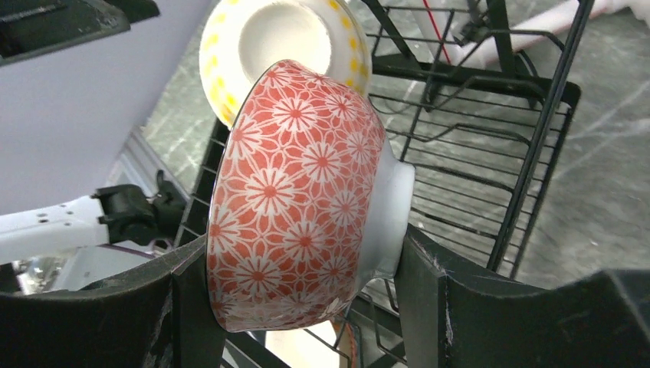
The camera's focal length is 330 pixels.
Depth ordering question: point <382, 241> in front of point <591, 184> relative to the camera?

yes

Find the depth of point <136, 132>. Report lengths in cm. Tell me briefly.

Point <136, 132> appears at a camera distance of 75.9 centimeters.

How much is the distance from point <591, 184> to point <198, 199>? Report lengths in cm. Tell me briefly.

The distance of point <591, 184> from point <198, 199> is about 37.1 centimeters.

